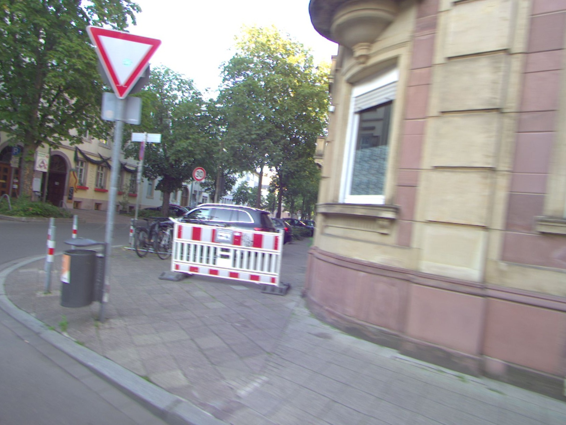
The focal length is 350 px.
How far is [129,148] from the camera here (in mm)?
28138

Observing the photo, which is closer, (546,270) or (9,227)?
(546,270)

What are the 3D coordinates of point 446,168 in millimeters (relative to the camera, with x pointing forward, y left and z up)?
(4088, -1852, 475)

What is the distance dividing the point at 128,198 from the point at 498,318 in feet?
111

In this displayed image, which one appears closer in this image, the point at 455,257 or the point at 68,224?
the point at 455,257

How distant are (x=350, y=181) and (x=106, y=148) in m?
28.7

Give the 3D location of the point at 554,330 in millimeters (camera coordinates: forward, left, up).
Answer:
(3504, -2615, -1099)

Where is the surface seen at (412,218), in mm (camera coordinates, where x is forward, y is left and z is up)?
(4364, -1575, -72)

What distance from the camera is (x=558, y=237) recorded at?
11.9 ft

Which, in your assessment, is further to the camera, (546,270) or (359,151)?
(359,151)

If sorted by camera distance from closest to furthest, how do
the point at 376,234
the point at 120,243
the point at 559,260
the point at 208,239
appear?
1. the point at 559,260
2. the point at 376,234
3. the point at 208,239
4. the point at 120,243

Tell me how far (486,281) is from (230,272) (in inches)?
161

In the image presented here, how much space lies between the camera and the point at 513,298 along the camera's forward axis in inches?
145

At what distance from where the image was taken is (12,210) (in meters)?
14.7

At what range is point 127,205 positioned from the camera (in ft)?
91.5

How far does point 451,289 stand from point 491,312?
430mm

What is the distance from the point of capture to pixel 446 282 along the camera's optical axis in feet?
13.0

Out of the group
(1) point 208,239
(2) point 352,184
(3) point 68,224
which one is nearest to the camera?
(2) point 352,184

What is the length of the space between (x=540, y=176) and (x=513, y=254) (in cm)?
82

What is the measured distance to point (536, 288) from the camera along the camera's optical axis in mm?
3654

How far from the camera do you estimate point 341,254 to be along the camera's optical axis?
4.95 m

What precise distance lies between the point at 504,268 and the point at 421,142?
163 centimetres

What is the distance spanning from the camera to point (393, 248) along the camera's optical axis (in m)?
4.40
